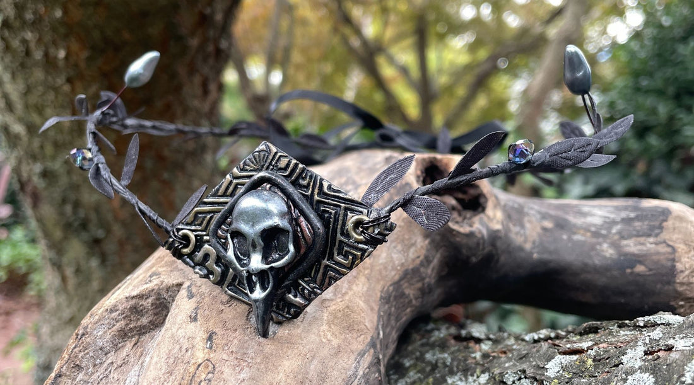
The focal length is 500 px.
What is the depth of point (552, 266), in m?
0.19
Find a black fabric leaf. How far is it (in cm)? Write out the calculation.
Pixel: (566, 152)
Edge pixels: (531, 162), (599, 142)
Size in the image = sqrt((599 - 531)^2 + (162 - 142)^2) = 71 px
Real size: about 2.0 cm
Distance = focal length * real size / size in the image = 500 * 2.0 / 71 = 14.1 cm
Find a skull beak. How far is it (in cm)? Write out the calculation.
Pixel: (261, 298)
Edge pixels: (260, 270), (264, 337)
Size in the image = sqrt((264 - 260)^2 + (337 - 270)^2) = 67 px
Real size: about 1.8 cm
Distance = focal length * real size / size in the image = 500 * 1.8 / 67 = 13.4 cm
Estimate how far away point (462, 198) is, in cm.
18.8
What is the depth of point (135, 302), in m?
0.16
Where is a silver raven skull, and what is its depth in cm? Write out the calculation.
Pixel: (261, 247)
Edge pixels: (261, 189), (261, 335)
Size in the image = 335 - 189 = 146 px
Real size: about 3.9 cm
Distance = focal length * real size / size in the image = 500 * 3.9 / 146 = 13.4 cm
